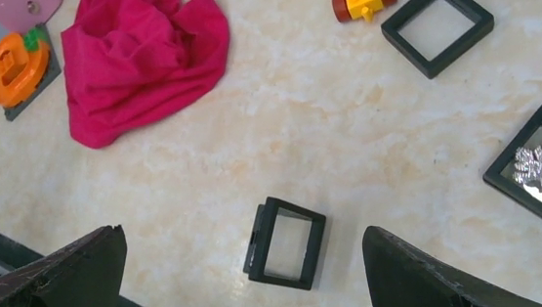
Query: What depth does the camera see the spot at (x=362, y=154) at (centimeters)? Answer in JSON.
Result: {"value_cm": 40.4}
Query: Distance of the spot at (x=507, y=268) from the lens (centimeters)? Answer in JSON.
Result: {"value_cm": 32.6}
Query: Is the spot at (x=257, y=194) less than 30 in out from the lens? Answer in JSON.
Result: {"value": true}
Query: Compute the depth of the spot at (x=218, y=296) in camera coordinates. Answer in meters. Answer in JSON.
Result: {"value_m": 0.424}
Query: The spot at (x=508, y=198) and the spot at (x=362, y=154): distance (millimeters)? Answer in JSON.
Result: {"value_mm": 125}
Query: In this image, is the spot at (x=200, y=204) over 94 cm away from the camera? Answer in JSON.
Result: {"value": false}
